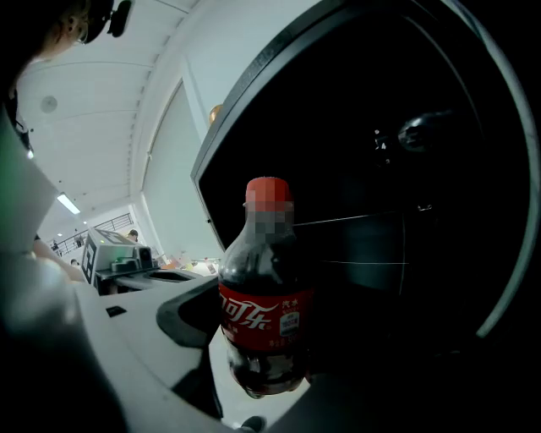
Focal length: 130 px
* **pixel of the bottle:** x=266, y=314
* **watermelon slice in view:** Nope.
